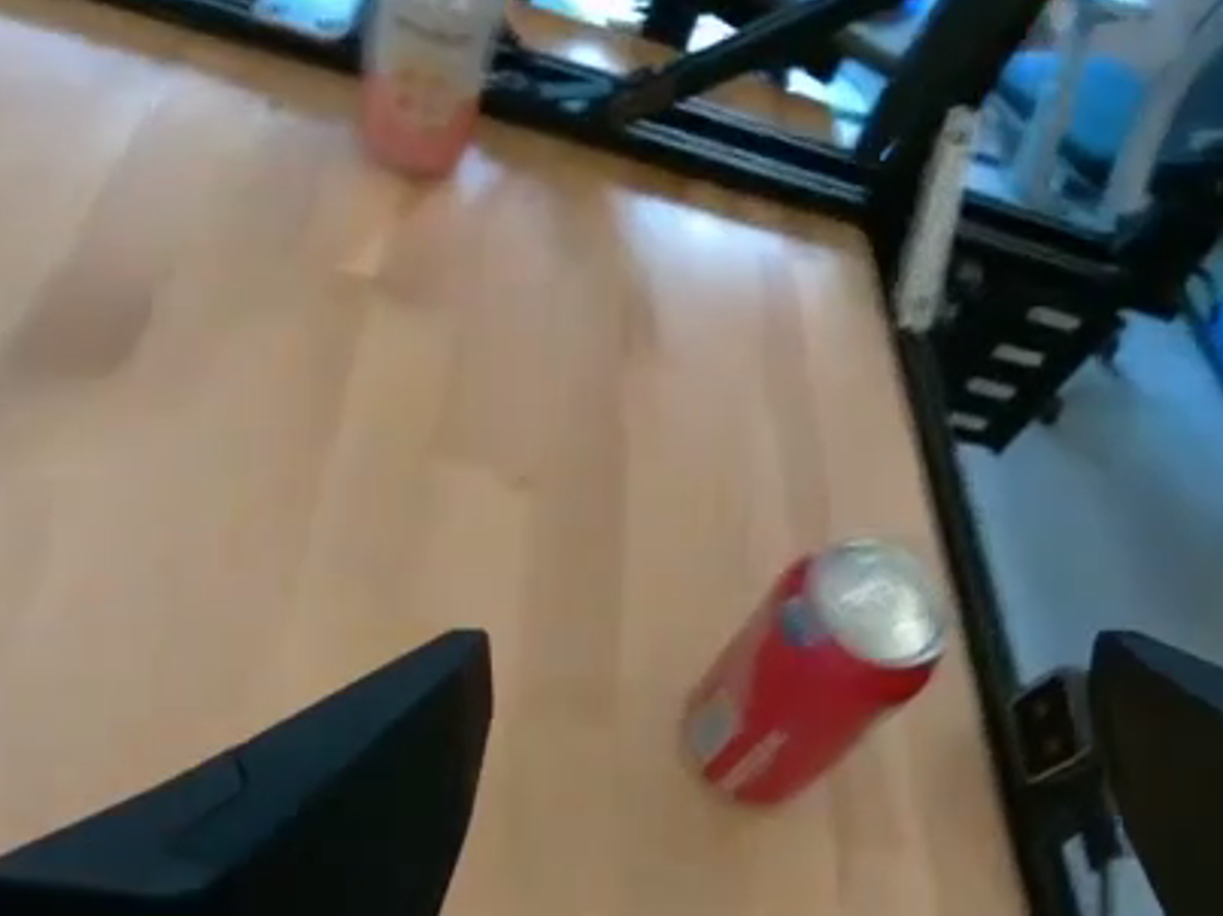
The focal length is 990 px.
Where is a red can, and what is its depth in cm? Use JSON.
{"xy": [830, 656], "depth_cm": 33.6}
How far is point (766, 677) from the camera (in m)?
0.361
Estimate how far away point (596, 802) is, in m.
0.399
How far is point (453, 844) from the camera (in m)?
0.096
